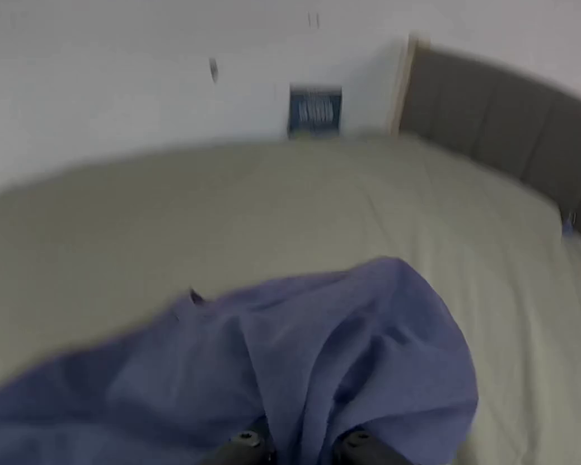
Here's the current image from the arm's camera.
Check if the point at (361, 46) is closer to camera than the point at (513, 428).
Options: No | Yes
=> No
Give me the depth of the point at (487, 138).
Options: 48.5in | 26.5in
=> 26.5in
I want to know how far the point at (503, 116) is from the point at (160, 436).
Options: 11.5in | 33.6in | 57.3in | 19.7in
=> 33.6in
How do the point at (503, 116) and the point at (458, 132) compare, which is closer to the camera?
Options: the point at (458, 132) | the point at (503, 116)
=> the point at (503, 116)
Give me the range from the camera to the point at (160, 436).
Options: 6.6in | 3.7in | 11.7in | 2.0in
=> 6.6in
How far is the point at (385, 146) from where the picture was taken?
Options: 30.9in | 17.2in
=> 30.9in
